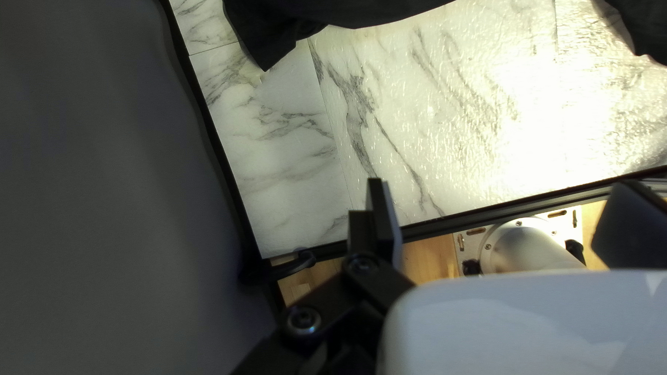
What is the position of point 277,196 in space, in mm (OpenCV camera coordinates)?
(-86, -3, 559)

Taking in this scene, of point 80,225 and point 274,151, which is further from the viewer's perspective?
point 274,151

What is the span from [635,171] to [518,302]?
599 millimetres

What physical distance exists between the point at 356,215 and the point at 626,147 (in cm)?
55.5

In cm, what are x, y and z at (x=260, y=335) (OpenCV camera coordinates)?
(-11.7, 21.3, 59.2)

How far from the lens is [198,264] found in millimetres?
460

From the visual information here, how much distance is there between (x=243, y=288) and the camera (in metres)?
0.57

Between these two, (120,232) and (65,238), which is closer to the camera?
(65,238)

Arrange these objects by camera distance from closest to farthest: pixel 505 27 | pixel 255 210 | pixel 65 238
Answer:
pixel 65 238, pixel 505 27, pixel 255 210

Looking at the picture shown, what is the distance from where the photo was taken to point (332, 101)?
0.51 metres

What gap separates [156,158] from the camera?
415 millimetres

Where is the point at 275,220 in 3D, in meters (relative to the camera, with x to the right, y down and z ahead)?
(-0.091, 0.034, 0.572)

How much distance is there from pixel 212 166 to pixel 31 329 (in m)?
0.31

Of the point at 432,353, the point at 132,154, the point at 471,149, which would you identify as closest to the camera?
the point at 432,353

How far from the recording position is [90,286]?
302mm

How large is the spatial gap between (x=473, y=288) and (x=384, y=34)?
0.46m

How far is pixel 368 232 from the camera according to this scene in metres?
0.13

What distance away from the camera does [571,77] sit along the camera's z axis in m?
0.50

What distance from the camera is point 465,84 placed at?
1.646ft

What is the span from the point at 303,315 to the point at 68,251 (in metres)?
0.27

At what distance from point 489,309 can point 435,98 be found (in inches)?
18.57

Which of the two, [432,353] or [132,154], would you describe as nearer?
[432,353]

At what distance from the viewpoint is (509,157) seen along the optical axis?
53.3 centimetres
